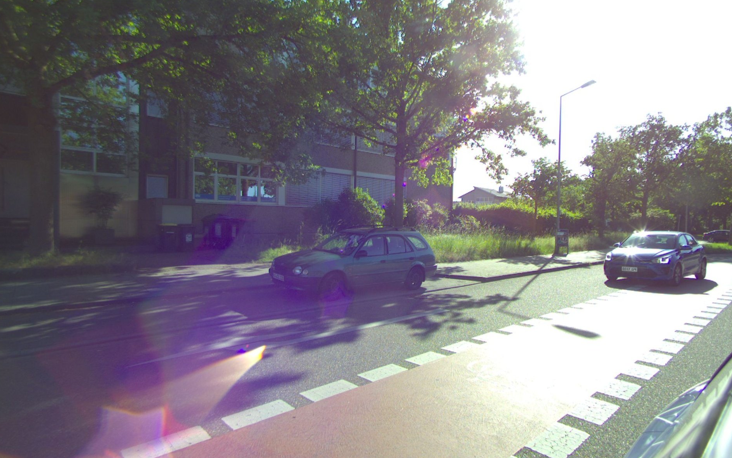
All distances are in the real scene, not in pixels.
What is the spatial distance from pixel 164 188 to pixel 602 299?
711 inches

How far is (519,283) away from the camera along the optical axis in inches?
409

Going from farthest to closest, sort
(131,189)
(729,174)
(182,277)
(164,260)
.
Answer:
(729,174)
(131,189)
(164,260)
(182,277)

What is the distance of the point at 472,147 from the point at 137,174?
15612 mm

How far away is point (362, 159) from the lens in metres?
25.7

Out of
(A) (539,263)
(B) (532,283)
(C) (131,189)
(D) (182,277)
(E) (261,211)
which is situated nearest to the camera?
(D) (182,277)

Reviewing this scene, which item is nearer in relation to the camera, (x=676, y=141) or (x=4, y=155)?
(x=4, y=155)

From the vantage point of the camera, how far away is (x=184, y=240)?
14.6 m

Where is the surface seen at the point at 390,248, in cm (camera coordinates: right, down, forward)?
(64, 47, 986)

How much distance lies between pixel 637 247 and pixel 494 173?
28.4ft

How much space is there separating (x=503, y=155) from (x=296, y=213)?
1160 centimetres

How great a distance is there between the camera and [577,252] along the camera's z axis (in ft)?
66.0

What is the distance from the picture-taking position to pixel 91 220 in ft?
51.8

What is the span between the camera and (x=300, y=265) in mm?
7689

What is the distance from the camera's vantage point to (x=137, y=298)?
276 inches

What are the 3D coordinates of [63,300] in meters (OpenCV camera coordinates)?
(-5.15, 1.16, 6.47)

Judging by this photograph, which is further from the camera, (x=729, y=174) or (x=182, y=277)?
(x=729, y=174)

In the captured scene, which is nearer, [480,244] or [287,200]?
[480,244]

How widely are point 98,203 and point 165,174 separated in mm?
4605

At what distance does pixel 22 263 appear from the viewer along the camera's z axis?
8.26 metres

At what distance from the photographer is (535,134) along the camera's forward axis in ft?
56.3

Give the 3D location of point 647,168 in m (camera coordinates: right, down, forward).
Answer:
(27.39, -5.64, 38.08)

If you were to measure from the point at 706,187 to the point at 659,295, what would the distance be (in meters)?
30.8
